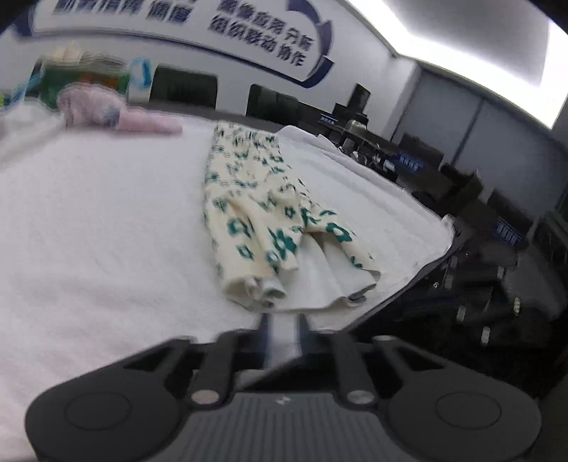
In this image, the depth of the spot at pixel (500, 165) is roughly 281.1 centimetres.
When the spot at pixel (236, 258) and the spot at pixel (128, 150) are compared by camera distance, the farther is the spot at pixel (128, 150).
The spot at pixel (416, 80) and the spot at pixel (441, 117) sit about 81.9 centimetres from each other.
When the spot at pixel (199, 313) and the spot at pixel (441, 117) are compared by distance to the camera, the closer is the spot at pixel (199, 313).
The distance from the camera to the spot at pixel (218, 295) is 19.1 centimetres.
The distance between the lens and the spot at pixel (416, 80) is 337.0 centimetres.
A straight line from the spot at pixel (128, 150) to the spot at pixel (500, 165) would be 444.8 centimetres long.
